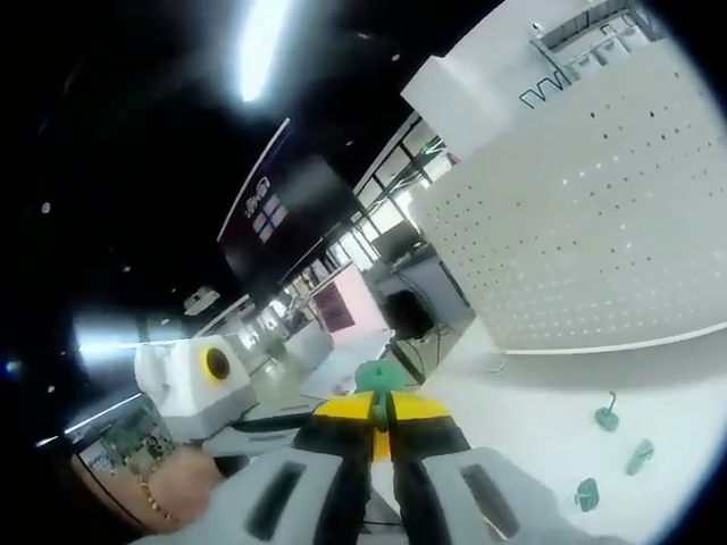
The point at 453,411: less than 0.2 m from camera?
a) Yes b) No
Answer:
b) No
Please tell me the depth of the point at 440,282 as seen from the camera.
a) 2.68 m b) 4.55 m c) 7.71 m
Answer:
a) 2.68 m
Under 4 m from the camera, the point at 251,119?
a) Yes b) No
Answer:
a) Yes
How much distance separates the camera from the point at 401,296?
a) 2.68 m b) 4.47 m c) 1.61 m
Answer:
a) 2.68 m
Is the distance from the camera to the point at 393,300 greater than the distance to the point at 310,185?
a) No b) Yes
Answer:
b) Yes
Range to the point at 476,94?
a) 2.99 m b) 1.85 m
Answer:
b) 1.85 m
need distance the point at 476,94 to the point at 310,185
a) 4.33 m b) 2.49 m
Answer:
b) 2.49 m
